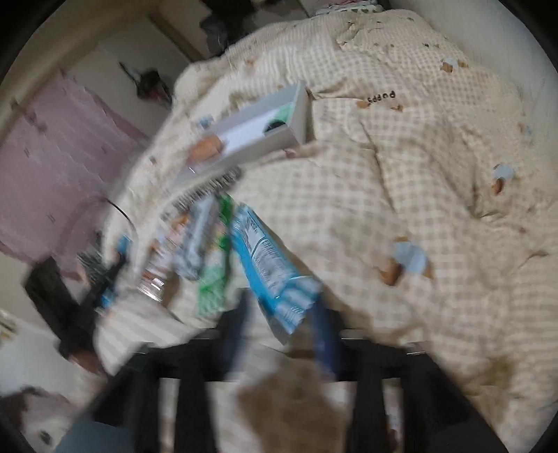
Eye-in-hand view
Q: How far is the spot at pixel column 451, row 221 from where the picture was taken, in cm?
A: approx. 16.8 centimeters
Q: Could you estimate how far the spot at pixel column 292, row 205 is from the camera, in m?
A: approx. 0.199 meters
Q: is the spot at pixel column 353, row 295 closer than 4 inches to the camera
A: no
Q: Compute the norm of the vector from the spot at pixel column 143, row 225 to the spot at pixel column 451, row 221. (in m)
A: approx. 0.511 meters
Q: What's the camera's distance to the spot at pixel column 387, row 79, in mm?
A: approx. 229 millimeters
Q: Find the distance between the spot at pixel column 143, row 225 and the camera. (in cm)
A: approx. 38.5 centimeters
